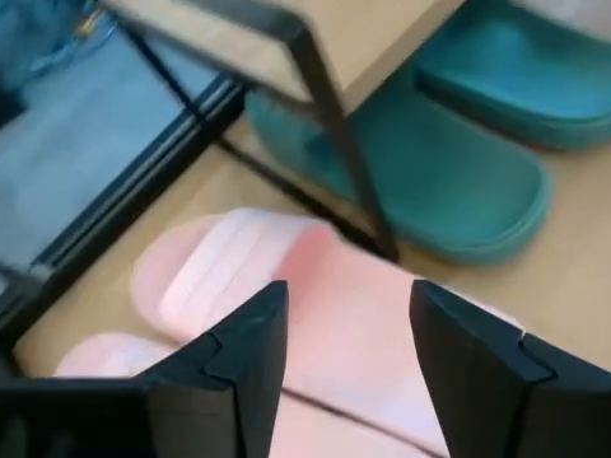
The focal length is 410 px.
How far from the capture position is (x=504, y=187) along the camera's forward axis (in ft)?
0.759

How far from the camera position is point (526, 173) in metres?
0.234

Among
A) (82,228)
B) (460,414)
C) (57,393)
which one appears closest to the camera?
(57,393)

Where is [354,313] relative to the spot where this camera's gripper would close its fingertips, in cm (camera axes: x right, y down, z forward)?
(1.7, 2.6, 11.7)

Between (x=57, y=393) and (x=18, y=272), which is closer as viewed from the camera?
(x=57, y=393)

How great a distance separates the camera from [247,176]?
34.8 centimetres

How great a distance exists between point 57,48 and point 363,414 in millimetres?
3331

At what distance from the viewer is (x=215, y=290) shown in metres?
0.241

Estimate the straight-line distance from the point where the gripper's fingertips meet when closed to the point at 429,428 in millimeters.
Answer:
116

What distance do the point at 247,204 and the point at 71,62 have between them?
113.84 inches

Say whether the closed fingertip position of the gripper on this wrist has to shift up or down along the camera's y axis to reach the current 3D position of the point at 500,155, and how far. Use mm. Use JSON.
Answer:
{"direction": "up", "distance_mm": 63}

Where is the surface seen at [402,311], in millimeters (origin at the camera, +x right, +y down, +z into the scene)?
(52, 44, 219)

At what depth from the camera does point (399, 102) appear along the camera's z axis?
30.2 centimetres

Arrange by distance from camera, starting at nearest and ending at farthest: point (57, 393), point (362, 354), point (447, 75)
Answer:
point (57, 393) < point (362, 354) < point (447, 75)

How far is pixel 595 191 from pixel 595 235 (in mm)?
31

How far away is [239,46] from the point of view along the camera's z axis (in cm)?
17.2

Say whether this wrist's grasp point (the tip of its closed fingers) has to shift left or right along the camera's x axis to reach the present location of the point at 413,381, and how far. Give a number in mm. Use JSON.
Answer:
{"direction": "right", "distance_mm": 42}

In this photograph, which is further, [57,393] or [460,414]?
[460,414]

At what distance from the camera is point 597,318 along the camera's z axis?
0.214 meters

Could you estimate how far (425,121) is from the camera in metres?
0.285

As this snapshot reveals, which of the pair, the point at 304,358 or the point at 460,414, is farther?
the point at 304,358

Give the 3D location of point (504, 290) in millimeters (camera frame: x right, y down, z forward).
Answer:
(115, 36, 236)

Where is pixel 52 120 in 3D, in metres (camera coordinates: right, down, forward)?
(-1.435, -0.618, 2.325)

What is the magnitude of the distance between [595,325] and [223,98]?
0.330 meters

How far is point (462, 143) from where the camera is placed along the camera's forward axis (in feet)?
0.864

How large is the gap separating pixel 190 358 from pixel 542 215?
8.59 inches

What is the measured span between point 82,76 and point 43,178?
2.612ft
